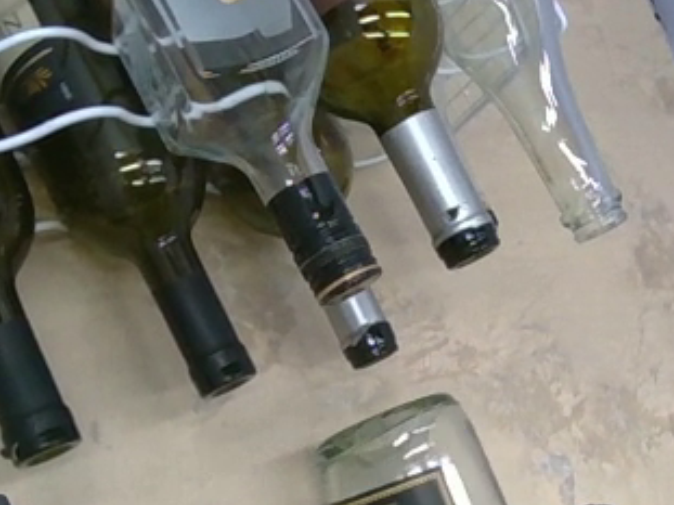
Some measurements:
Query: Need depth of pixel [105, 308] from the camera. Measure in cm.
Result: Approximately 47.0 centimeters.
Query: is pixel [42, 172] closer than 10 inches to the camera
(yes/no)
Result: No.
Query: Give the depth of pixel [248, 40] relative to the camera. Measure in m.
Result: Approximately 0.360 meters.
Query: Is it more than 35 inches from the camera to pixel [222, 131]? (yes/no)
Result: No.
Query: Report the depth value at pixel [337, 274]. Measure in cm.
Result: Approximately 35.8 centimeters.
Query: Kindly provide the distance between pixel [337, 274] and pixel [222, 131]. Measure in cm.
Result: Approximately 6.9 centimeters.
